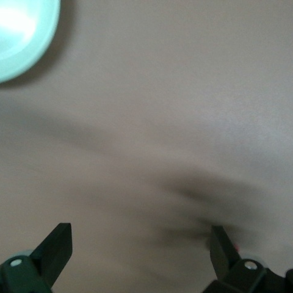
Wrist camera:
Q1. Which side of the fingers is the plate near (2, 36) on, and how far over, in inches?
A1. Left by 6.7 inches

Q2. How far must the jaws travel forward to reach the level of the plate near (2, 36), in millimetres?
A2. 125 millimetres

